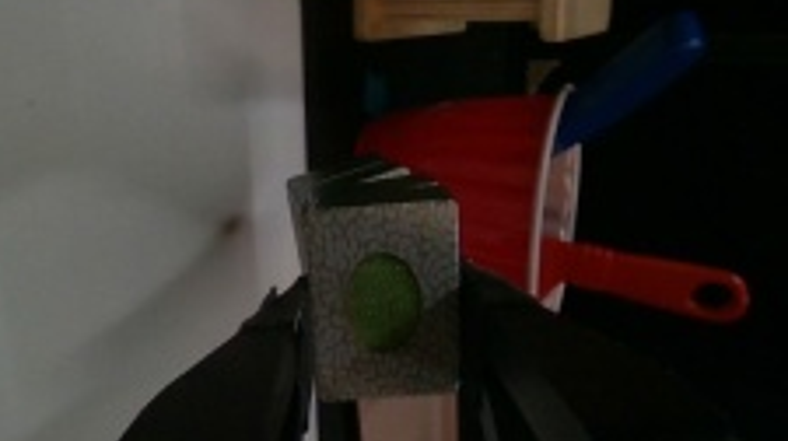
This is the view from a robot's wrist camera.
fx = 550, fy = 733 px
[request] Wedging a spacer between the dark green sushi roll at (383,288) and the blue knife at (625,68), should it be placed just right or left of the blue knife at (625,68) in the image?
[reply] left
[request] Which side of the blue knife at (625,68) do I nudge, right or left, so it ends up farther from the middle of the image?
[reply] left
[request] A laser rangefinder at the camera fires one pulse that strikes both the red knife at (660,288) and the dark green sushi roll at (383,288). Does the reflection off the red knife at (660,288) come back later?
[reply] yes
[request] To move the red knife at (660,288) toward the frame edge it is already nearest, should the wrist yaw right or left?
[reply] left
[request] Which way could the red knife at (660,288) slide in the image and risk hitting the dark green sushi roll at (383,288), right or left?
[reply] left
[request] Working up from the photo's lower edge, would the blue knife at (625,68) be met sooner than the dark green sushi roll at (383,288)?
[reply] no
